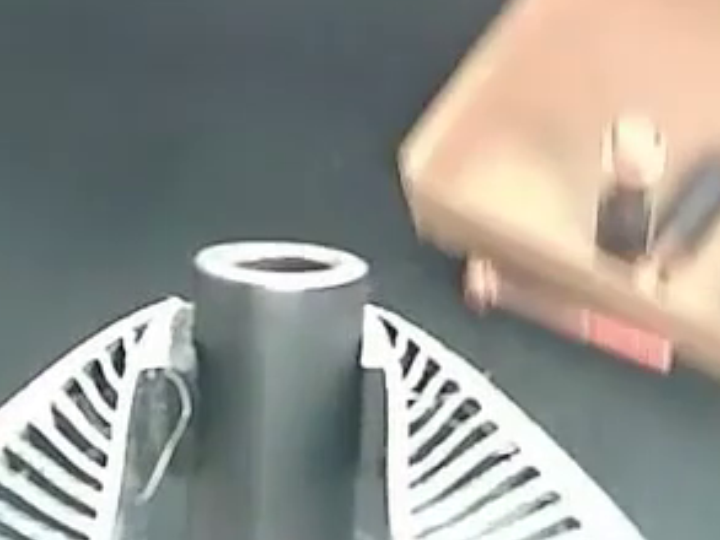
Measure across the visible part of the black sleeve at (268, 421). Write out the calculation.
True span: about 1.9 cm
Edges: (197, 420), (359, 424)
Span in the image = sqrt((359 - 197)^2 + (424 - 420)^2) = 162 px
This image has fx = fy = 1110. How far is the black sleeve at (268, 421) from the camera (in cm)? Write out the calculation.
Distance = focal length * true span / span in the image = 1110 * 1.9 / 162 = 13.0 cm
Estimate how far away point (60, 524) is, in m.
0.10
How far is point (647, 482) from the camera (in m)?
0.38
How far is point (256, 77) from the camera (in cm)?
52.5
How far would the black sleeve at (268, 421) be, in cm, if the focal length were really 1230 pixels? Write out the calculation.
Distance = focal length * true span / span in the image = 1230 * 1.9 / 162 = 14.4 cm
